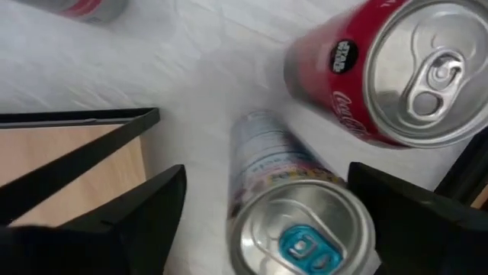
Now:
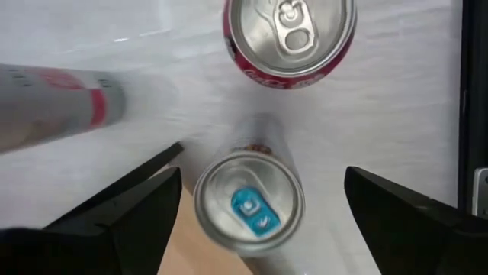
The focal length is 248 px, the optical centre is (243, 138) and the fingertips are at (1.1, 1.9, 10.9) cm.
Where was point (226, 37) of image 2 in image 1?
[345, 41]
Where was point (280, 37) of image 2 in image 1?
[414, 91]
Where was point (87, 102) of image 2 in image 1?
out of view
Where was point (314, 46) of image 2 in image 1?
[432, 122]
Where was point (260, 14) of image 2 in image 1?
[412, 47]
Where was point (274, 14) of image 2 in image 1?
[427, 61]
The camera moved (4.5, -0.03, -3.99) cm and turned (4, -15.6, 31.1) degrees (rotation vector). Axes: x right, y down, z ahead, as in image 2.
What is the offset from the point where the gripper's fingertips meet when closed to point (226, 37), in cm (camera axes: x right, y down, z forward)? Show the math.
Match in image 1: (345, 41)
Lens distortion: small
With the camera's turn undone = (345, 41) rotated by (-4, 15.6, -31.1) degrees = (355, -12)
Shift in x = 355 - 226 = 129 px
Pixels from centre = 355 - 243 = 112 px
Depth = (focal length · move right - pixels from centre · move ahead) / shift = (248 · 4.5 - 112 · (-3.99)) / 129 = (1116 - (-446.88)) / 129 = 1562.88 / 129 = 12.1 cm
Right of the camera = (x - centre x) · depth / focal length = (226 - 243) · 12.1 / 248 = -0.8 cm
Down from the camera = (y - centre y) · depth / focal length = (37 - 138) · 12.1 / 248 = -4.9 cm
From the fingertips = (right, down, depth) - fingertips = (-0.8, -4.9, 12.1) - (1.1, 1.9, 10.9) = (-1.9, -6.8, 1.2) cm
Between the fingers? no
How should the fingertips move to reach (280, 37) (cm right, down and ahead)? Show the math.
Match in image 1: (414, 91)
Lens distortion: small
With the camera's turn undone = (414, 91) rotated by (-4, 15.6, -31.1) degrees = (467, -20)
Shift in x = 467 - 280 = 187 px
Pixels from centre = 467 - 243 = 224 px
Depth = (focal length · move right - pixels from centre · move ahead) / shift = (248 · 4.5 - 224 · (-3.99)) / 187 = (1116 - (-893.76)) / 187 = 2009.76 / 187 = 10.7 cm
Right of the camera = (x - centre x) · depth / focal length = (280 - 243) · 10.7 / 248 = 1.6 cm
Down from the camera = (y - centre y) · depth / focal length = (37 - 138) · 10.7 / 248 = -4.4 cm
From the fingertips = (right, down, depth) - fingertips = (1.6, -4.4, 10.7) - (1.1, 1.9, 10.9) = (0.5, -6.3, -0.2) cm
Between the fingers? no
